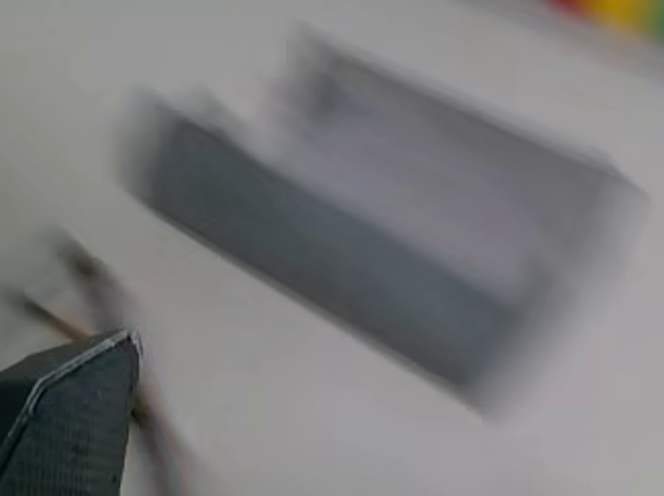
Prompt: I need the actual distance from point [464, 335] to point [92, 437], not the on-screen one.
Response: 6.9 in

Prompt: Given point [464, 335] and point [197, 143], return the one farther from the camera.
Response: point [197, 143]

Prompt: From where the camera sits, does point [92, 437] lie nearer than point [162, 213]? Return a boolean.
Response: true

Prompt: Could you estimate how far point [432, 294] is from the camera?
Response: 9.8 in

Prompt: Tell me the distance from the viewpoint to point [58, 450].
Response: 3.0 in

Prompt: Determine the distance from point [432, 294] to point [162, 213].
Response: 4.2 in

